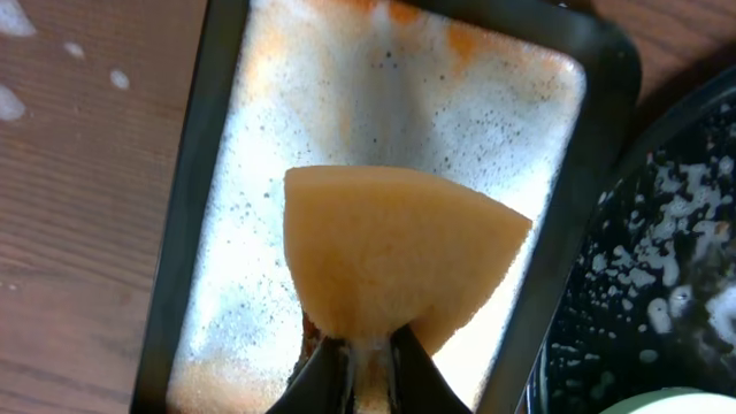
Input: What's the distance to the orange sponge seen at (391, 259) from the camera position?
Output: 96 mm.
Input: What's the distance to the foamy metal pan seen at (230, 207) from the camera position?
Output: 199 mm.
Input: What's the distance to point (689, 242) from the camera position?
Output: 205 mm.
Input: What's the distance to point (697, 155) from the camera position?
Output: 198 mm.
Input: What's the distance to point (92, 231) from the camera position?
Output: 211 mm.
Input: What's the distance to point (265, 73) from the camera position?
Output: 189 mm.
